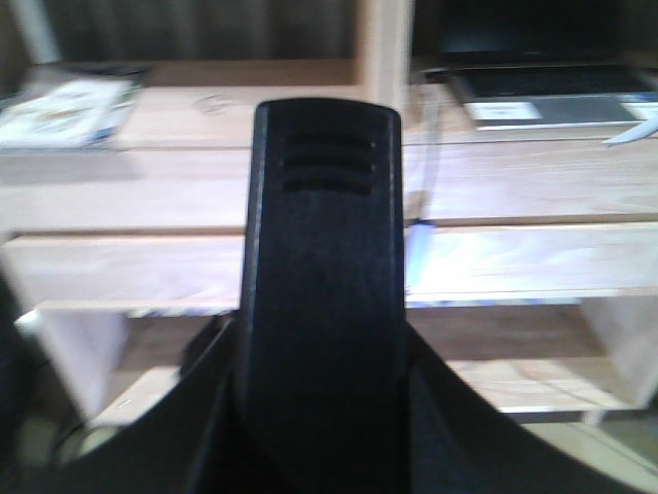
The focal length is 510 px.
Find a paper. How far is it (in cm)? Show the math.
Pixel: (512, 110)
Opposite edges: (467, 111), (538, 111)
Size in pixels = 538 - 467 = 71 px
True size: about 9.8 cm
Depth = focal length * true size / size in pixels = 510 * 9.8 / 71 = 70.4 cm
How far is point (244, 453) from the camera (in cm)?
9.0
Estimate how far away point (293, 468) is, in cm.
8.9
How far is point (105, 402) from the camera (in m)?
1.042
